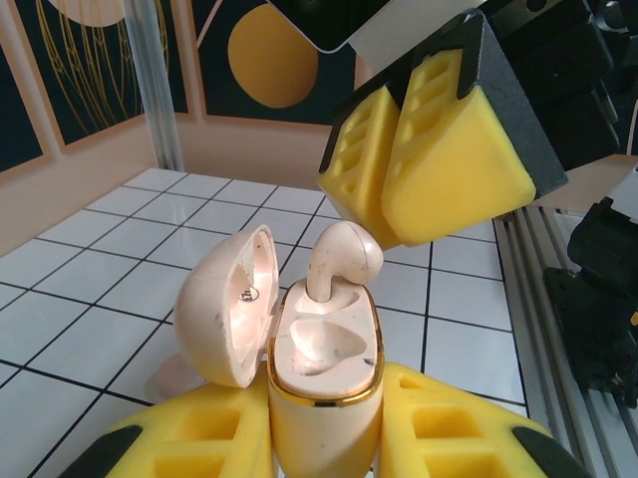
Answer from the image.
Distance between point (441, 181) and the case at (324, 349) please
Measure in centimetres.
4.9 cm
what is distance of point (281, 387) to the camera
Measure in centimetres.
7.1 cm
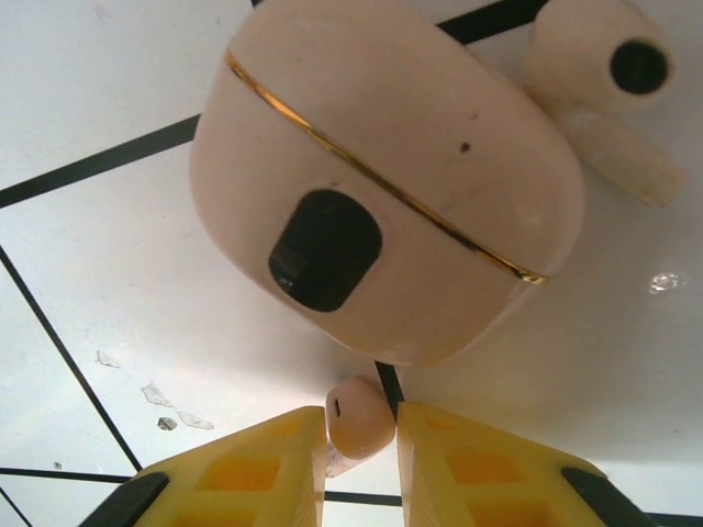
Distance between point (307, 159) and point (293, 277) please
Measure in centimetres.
1.7 cm
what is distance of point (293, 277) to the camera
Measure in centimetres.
6.1 cm
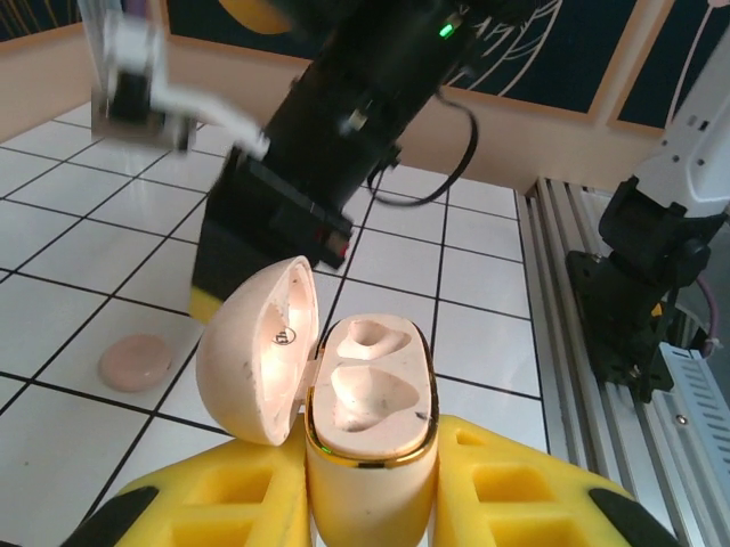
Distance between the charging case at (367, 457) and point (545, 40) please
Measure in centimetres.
70.3 cm
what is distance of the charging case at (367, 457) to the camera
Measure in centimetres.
6.4 cm
